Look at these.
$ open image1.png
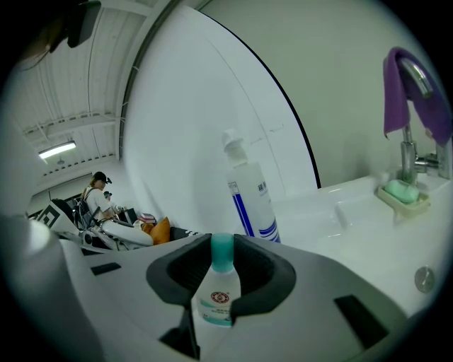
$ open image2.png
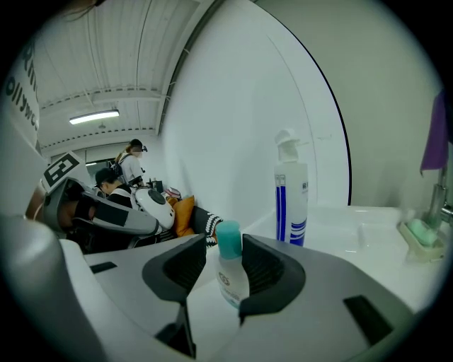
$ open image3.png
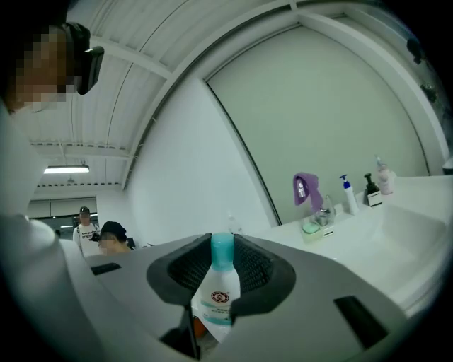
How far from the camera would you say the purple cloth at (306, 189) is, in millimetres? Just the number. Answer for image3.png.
322
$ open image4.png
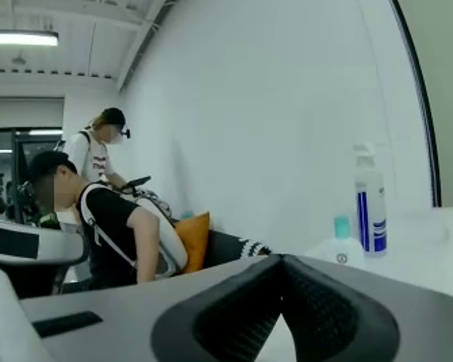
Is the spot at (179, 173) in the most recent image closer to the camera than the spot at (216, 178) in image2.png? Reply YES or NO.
NO
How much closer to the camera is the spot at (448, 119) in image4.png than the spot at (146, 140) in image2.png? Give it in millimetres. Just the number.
3021
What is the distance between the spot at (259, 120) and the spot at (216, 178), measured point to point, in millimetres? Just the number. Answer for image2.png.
450
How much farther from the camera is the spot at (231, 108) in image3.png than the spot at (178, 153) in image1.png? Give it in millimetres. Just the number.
308
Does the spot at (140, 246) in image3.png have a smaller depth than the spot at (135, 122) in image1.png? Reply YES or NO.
NO
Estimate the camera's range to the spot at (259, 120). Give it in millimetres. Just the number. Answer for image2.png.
387
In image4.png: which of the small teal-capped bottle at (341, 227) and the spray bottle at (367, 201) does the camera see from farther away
spray bottle
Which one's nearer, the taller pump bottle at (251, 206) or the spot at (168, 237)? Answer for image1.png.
taller pump bottle at (251, 206)
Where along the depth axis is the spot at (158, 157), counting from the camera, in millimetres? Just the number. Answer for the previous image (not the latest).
1370
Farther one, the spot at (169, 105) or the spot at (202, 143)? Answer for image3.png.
spot at (169, 105)
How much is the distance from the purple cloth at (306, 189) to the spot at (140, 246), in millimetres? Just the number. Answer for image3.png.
4053
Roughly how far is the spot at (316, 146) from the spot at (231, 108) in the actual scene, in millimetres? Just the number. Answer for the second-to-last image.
784
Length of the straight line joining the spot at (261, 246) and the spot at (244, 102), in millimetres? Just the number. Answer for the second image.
557
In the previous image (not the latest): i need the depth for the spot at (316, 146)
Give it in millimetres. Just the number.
549
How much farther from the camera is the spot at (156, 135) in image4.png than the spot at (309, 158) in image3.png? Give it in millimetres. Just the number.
1534
